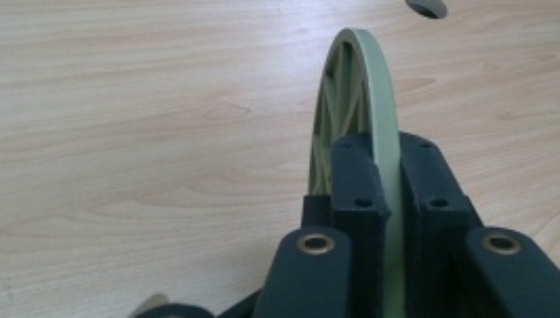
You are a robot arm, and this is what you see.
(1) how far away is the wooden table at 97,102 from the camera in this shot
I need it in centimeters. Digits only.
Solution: 30.1
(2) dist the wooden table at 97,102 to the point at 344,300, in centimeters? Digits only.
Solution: 27.6
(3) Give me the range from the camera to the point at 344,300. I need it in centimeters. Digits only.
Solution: 6.0
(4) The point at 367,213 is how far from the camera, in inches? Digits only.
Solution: 3.0
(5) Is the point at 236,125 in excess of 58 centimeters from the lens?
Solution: no
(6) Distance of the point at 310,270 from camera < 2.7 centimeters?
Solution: no
